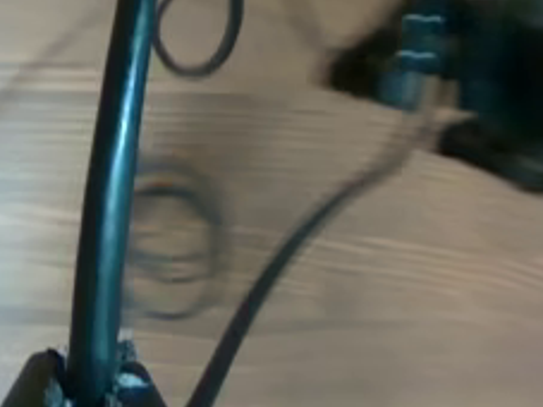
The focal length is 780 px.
From the look of it, the point at (434,195) is 82.4 centimetres from the camera.
The depth at the point at (505,168) is 47.0 centimetres.
The estimated depth of the point at (84,142) from the camera is 57.7 centimetres.
The distance from the camera to the point at (226,228) is 64.7 centimetres.
The point at (412,286) lies at roughly 77.1 centimetres from the camera.
